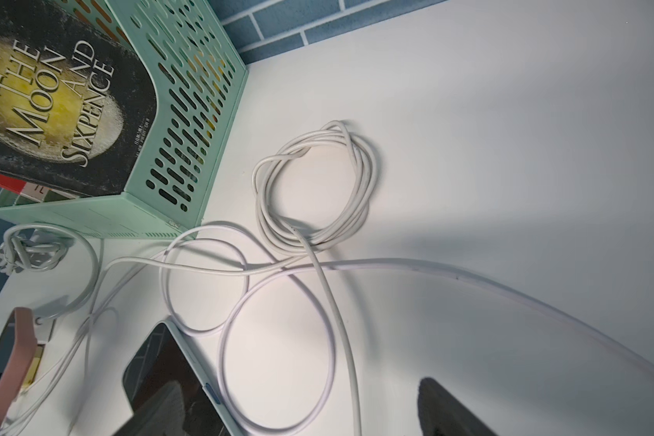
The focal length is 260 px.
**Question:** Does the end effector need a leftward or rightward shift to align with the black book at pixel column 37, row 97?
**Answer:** Left.

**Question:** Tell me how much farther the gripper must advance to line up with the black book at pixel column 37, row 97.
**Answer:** 0.197 m.

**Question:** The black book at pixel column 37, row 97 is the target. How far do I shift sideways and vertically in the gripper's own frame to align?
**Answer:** Left by 0.230 m; up by 0.090 m.

